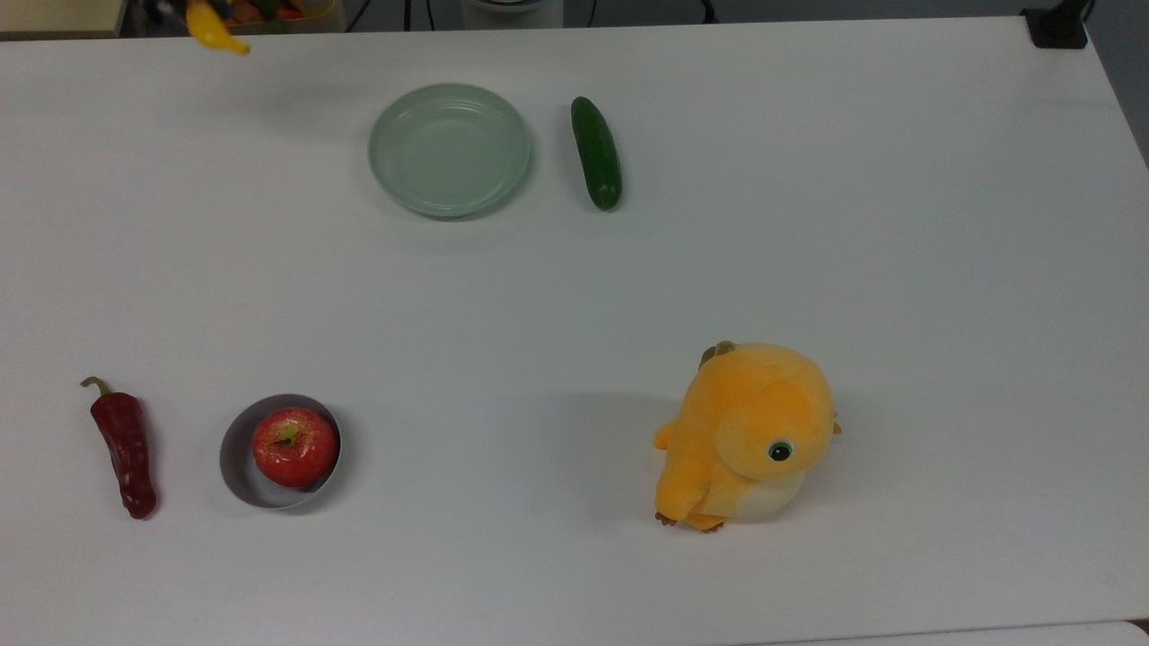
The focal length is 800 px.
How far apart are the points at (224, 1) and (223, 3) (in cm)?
0.2
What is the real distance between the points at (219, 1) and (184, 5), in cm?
3.5
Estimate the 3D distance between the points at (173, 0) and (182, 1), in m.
0.010
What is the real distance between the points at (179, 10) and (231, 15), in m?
0.045
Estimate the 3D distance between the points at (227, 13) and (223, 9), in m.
0.006
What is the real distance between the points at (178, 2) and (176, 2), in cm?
0.2
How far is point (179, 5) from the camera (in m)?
0.765
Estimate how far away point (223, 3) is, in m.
0.773
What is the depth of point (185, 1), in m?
0.774
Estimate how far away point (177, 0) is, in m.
0.760
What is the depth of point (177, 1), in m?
0.761
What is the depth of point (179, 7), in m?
0.767
